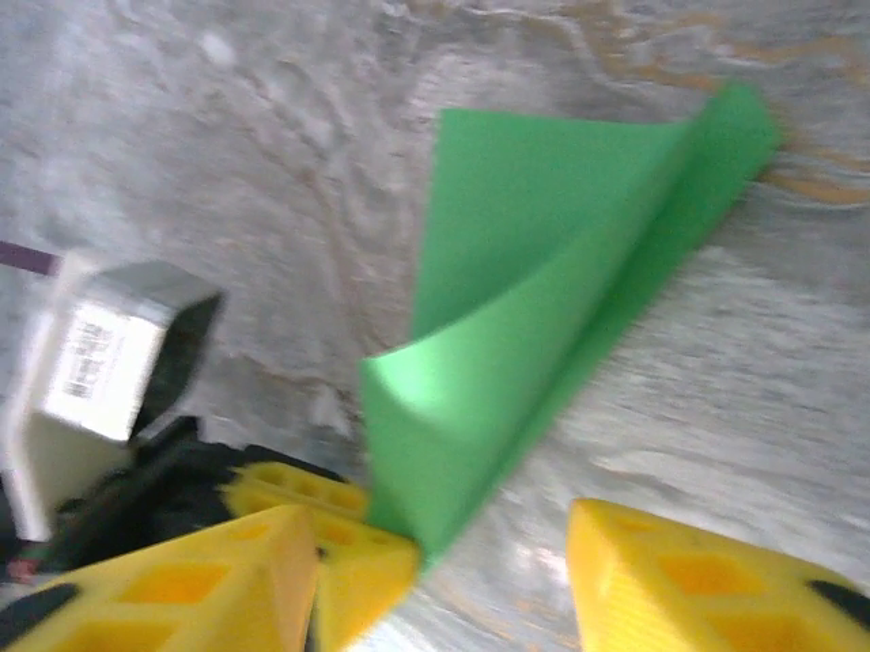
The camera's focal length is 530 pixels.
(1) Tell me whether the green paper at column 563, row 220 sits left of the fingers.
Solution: No
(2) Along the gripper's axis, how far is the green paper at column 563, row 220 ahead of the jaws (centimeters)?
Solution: ~6.4 centimeters
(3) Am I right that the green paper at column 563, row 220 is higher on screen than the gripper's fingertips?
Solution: Yes
